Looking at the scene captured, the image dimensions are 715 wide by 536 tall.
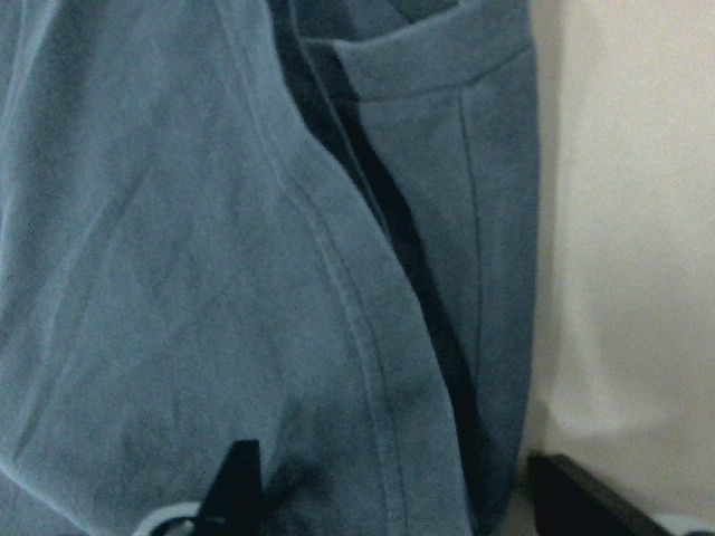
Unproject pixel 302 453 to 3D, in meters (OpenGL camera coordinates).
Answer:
(-0.016, -0.054, -0.147)

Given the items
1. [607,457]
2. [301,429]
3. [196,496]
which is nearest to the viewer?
[607,457]

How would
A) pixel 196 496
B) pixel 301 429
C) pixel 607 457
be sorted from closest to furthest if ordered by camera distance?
pixel 607 457
pixel 301 429
pixel 196 496

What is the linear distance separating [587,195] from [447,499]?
84 mm

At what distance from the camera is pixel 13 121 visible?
0.193 m

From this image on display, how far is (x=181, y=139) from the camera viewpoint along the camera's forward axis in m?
0.171

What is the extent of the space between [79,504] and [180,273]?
0.095 m

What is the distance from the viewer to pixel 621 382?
122mm

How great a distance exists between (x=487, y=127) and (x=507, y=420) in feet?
0.242

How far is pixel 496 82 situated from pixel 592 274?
0.053 m

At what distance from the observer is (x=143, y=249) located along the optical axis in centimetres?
17.6

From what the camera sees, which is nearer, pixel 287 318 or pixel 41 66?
pixel 287 318

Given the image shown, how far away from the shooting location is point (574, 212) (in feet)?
0.411

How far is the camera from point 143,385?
0.568 ft

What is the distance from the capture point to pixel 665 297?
11.7 cm

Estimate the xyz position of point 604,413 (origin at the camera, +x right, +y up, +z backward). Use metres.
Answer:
(0.059, -0.035, -0.124)

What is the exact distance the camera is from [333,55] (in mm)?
143

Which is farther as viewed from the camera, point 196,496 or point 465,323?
point 196,496

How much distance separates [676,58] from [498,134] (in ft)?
0.135

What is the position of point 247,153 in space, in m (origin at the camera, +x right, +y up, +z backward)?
(-0.034, 0.035, -0.159)

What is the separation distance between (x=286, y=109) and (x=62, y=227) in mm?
104

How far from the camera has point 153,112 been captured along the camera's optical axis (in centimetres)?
17.6

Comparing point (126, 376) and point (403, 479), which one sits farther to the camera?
point (126, 376)
